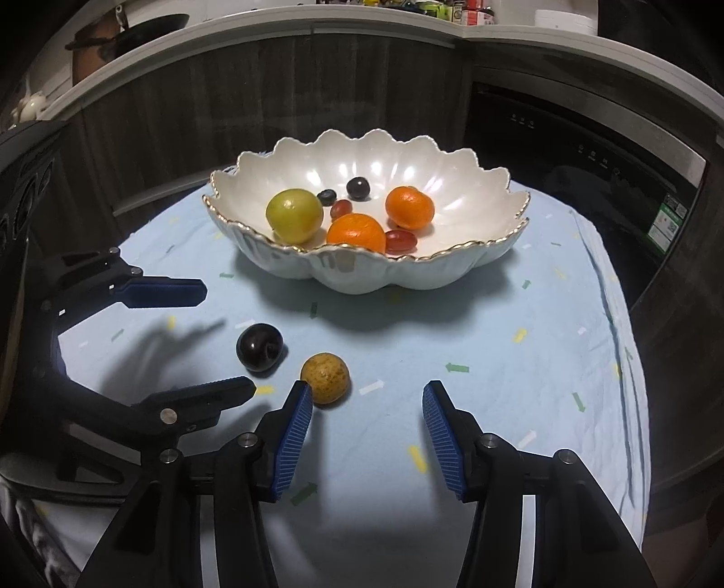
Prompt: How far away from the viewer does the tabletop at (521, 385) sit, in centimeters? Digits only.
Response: 14.9

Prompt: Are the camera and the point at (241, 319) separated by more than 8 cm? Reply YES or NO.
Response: YES

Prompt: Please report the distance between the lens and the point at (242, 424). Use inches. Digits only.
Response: 5.2

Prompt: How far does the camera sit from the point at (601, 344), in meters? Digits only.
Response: 0.165

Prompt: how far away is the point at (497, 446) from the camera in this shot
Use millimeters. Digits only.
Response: 72

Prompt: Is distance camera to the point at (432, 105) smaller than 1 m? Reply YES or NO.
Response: YES

